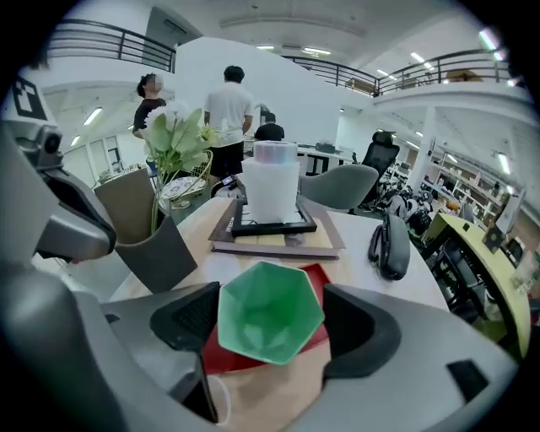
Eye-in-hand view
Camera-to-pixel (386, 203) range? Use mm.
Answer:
Around 1619 mm
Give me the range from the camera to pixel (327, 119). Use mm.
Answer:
Around 2018 mm
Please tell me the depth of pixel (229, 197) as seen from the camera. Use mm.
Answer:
Around 1160 mm
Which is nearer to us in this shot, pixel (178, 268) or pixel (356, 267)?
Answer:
Pixel (178, 268)
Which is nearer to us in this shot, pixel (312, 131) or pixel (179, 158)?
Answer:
Pixel (179, 158)
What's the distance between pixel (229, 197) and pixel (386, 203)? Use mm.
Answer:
Around 2281 mm
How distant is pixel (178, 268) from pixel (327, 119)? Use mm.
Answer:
Around 3059 mm
